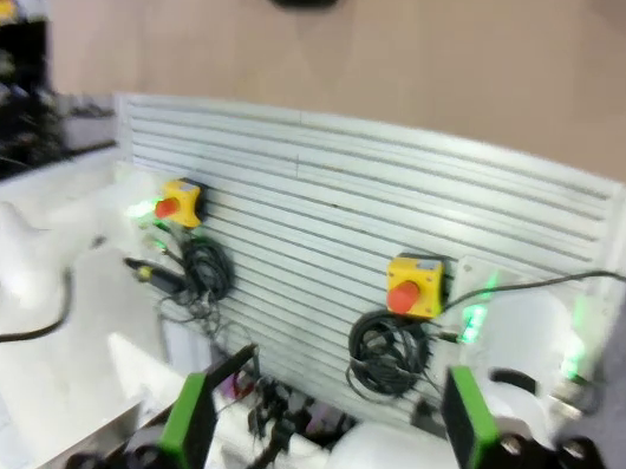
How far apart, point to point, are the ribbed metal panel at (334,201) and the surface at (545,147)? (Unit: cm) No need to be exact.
approx. 37 centimeters

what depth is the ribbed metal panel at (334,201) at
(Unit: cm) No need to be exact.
approx. 69 centimeters

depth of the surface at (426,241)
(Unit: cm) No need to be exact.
approx. 62 centimeters

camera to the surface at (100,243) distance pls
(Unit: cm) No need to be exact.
approx. 82 centimeters

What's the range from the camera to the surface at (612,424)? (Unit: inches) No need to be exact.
approx. 48 inches

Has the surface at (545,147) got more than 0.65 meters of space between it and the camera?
no

